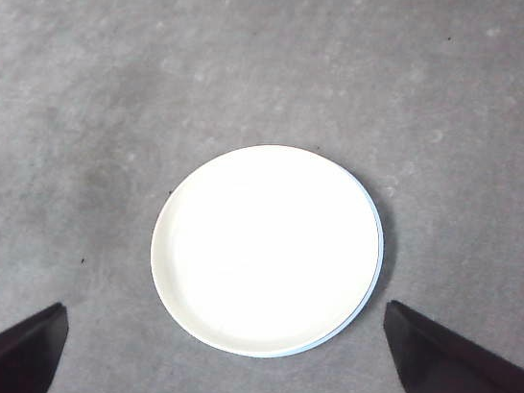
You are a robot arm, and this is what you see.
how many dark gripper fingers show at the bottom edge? there are two of them.
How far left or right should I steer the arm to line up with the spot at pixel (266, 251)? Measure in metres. right 0.038 m
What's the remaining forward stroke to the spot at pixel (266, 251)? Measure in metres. ~0.263 m
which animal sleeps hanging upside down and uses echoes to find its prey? a bat does that.
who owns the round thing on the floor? can't tell from the photo
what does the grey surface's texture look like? mottled, with lighter patches and dark specks
